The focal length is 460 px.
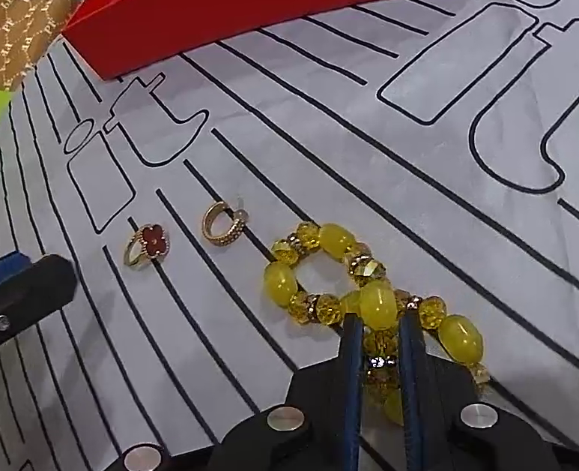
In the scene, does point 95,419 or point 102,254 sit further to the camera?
point 102,254

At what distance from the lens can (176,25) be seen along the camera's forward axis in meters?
0.238

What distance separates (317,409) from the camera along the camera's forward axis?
84mm

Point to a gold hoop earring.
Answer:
(223, 222)

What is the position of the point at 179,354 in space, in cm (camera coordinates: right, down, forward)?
(-4.1, 4.2, 16.2)

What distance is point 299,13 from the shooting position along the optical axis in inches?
8.73

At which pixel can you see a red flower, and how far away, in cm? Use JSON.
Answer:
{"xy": [146, 244], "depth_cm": 19.2}

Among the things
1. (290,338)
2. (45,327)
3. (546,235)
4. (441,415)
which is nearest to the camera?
(441,415)

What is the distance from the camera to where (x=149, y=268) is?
0.187 metres

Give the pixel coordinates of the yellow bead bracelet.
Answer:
[371,301]

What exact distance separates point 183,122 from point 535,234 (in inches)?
6.64

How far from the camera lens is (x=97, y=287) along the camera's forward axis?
0.197 m

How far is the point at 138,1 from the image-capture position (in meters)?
0.223

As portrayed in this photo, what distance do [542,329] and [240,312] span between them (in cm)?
9.7

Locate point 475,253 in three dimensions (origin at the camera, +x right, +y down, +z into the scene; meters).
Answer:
(0.055, 0.006, 0.131)

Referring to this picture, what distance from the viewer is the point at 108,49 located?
259 millimetres

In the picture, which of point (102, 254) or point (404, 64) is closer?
point (404, 64)

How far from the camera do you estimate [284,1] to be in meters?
0.215

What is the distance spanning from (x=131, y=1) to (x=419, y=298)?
21.5cm

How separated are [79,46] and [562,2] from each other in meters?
0.273
